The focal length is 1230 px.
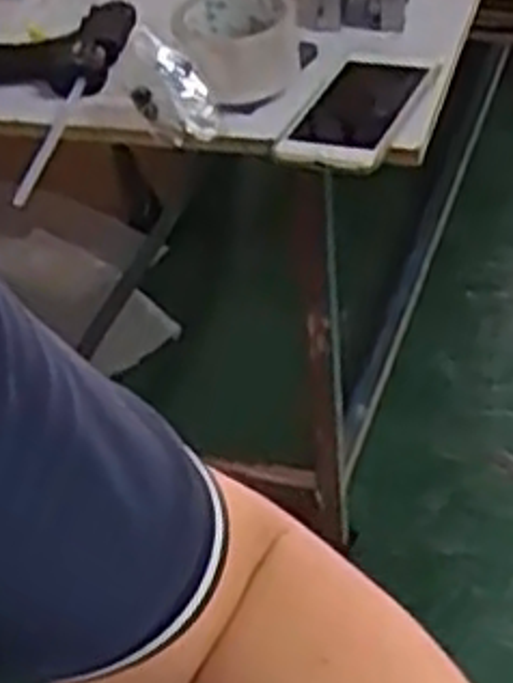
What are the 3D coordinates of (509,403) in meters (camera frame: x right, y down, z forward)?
(0.328, 0.081, 1.587)

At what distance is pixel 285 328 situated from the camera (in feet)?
6.550

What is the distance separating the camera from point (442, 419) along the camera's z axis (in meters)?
1.583

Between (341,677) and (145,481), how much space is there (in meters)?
0.077

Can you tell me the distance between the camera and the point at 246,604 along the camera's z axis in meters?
0.352

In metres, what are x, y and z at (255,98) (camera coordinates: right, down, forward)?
(-0.001, -0.177, 0.914)

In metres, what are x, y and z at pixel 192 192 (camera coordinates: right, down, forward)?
(-0.101, -0.237, 2.000)

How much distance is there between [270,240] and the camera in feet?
6.324

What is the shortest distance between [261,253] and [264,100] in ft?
3.420

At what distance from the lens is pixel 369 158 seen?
0.843 meters

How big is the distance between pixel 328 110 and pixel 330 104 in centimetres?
1.1

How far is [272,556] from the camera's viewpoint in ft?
1.200

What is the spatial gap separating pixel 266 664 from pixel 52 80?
70.1 centimetres

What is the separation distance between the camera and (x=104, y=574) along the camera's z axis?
31.9 centimetres

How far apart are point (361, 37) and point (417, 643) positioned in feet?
2.312

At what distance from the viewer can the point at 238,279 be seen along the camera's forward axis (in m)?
2.016

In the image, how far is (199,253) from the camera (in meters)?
2.047

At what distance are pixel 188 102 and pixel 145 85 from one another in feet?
0.120
